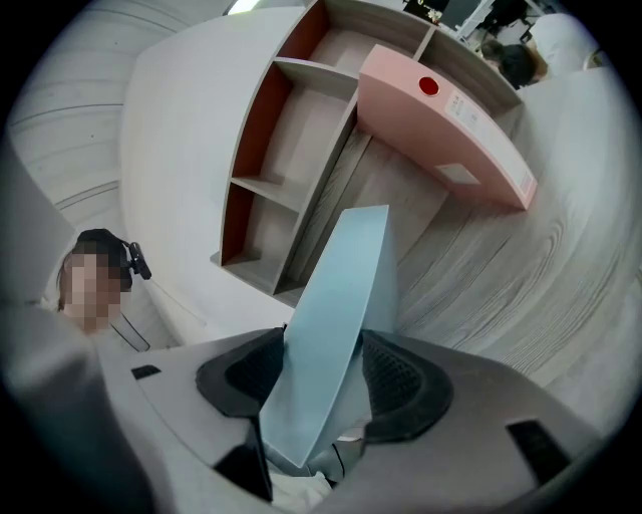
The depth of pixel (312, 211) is 41.6 centimetres.
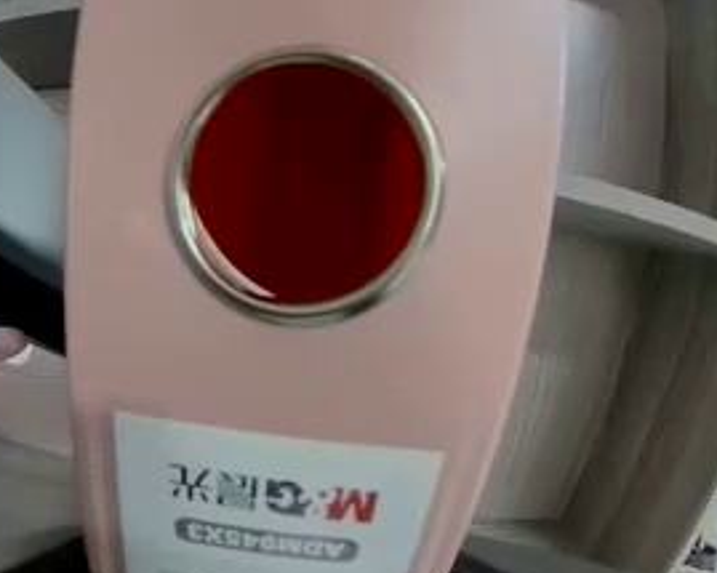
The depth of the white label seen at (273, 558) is 5.1 centimetres.
